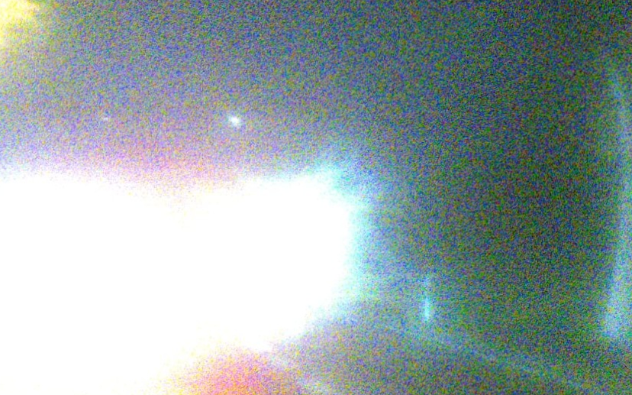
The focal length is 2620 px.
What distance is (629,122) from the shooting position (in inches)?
1394

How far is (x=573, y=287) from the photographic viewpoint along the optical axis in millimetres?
60396

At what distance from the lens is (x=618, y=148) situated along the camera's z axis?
35750 mm

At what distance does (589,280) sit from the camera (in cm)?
6075

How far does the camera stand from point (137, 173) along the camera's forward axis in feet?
93.4

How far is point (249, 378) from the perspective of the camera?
2864 centimetres

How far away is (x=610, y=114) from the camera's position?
1395 inches
